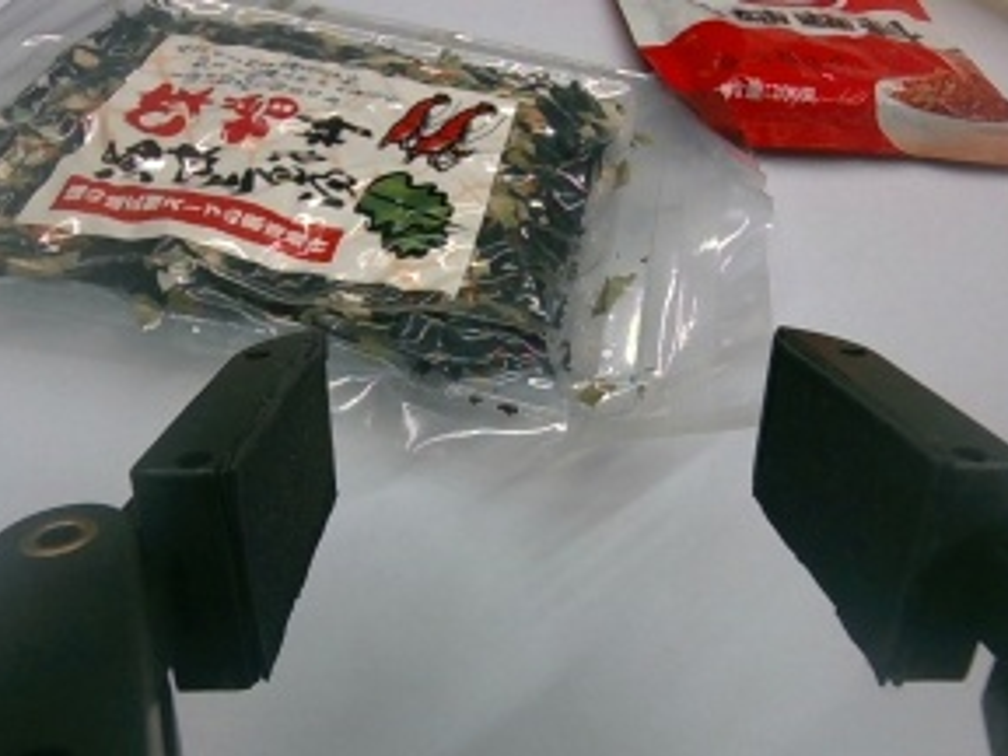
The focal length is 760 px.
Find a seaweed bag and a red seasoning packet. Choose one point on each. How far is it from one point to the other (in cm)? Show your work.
Seaweed bag: at (292, 166), depth ≈ 21.5 cm
Red seasoning packet: at (813, 75), depth ≈ 26.3 cm
Difference across the image ≈ 17.5 cm
Depth difference = 26.3 − 21.5 = 4.8 cm
Straight-line distance = √(difference across the image² + depth difference²) = √(17.5² + 4.8²) = 18.1 cm
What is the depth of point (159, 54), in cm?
24.5
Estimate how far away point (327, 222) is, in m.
0.203
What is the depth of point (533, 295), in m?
0.199
